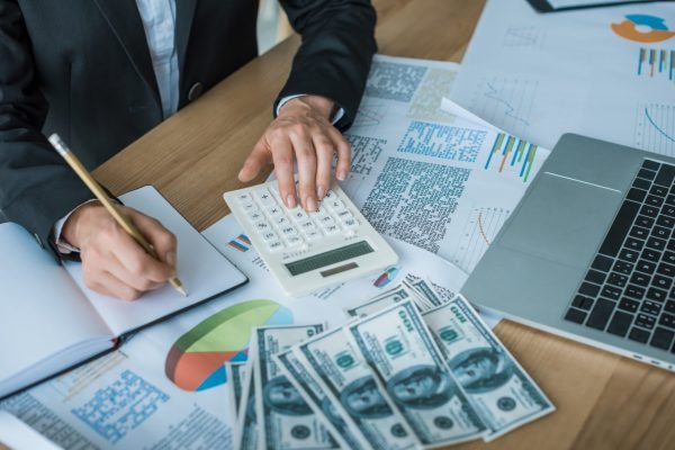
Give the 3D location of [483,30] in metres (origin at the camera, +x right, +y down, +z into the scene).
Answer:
(0.26, -0.35, 1.19)

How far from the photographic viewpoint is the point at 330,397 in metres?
0.58

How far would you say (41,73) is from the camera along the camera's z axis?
1021 millimetres

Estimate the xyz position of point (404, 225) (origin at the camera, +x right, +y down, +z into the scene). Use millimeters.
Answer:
(81, 1, 807)

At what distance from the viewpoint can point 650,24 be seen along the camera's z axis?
1180 mm

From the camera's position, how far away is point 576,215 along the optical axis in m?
0.77

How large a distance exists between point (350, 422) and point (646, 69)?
0.82 meters

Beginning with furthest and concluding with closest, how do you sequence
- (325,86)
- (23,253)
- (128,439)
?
(325,86), (23,253), (128,439)

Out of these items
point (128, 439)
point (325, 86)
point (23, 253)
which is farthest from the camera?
point (325, 86)

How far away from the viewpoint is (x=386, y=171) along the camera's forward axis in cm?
90

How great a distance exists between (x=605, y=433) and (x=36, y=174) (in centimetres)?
69

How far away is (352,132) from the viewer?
98 cm

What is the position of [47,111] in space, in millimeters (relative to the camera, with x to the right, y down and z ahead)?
(-447, -174, 1027)

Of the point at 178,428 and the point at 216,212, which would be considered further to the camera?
the point at 216,212

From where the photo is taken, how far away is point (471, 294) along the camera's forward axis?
68cm

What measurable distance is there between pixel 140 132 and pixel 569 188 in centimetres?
74

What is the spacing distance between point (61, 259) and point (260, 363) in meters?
0.28

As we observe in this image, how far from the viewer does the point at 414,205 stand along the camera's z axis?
84 cm

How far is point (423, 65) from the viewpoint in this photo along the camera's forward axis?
1121mm

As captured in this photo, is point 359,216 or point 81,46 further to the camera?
point 81,46

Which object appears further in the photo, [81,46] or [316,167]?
[81,46]

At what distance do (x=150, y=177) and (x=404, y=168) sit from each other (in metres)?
0.35
